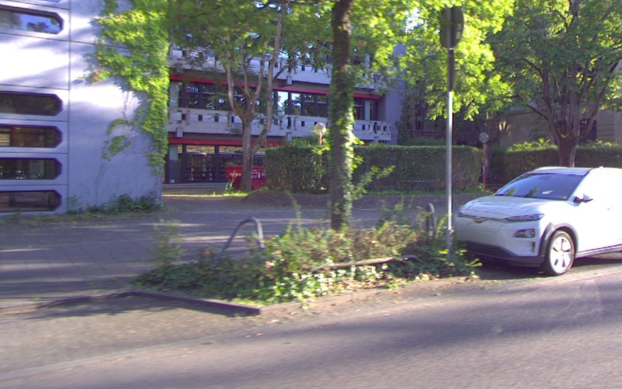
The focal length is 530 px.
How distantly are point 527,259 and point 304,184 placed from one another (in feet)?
42.8

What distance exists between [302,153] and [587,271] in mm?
13527

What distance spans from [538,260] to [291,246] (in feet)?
12.0

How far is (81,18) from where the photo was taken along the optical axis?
537 inches

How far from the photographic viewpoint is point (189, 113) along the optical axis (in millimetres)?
38319

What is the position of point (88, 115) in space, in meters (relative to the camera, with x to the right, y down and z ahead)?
(-5.62, -1.95, 13.80)

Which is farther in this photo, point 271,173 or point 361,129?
point 361,129

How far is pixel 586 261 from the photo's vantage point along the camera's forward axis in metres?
8.54

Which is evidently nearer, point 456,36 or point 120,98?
point 456,36

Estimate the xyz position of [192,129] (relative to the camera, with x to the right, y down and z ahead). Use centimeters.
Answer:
(-835, -443, 3811)

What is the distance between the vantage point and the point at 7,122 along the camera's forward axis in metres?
13.1

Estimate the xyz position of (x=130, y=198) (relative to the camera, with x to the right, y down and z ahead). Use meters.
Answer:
(-4.73, 0.09, 14.41)

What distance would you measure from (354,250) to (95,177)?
926cm

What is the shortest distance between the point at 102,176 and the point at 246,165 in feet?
50.1

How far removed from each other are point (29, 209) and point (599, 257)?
41.8ft

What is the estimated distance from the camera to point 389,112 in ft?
155

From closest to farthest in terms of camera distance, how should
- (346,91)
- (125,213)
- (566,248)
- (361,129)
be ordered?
1. (346,91)
2. (566,248)
3. (125,213)
4. (361,129)

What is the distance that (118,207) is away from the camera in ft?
46.6

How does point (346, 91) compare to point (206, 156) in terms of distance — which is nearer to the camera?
point (346, 91)

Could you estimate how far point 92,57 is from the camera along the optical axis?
543 inches

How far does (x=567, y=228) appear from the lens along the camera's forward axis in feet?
25.6

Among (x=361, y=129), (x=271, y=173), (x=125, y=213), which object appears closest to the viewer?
(x=125, y=213)

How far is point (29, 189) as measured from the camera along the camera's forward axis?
13608mm
